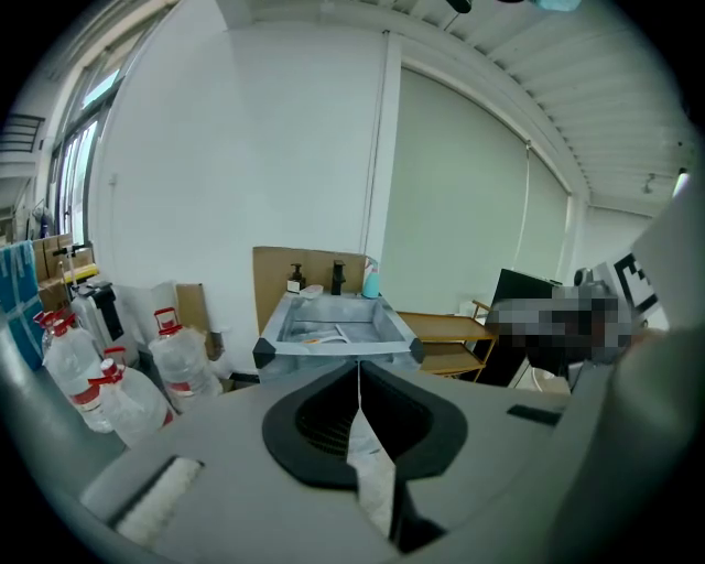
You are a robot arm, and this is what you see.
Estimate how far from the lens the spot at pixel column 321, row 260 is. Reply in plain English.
Around 850 millimeters.
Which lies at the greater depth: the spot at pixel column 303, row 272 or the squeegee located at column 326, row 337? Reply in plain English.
The spot at pixel column 303, row 272 is deeper.
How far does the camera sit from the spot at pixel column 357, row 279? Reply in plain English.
911 millimeters.
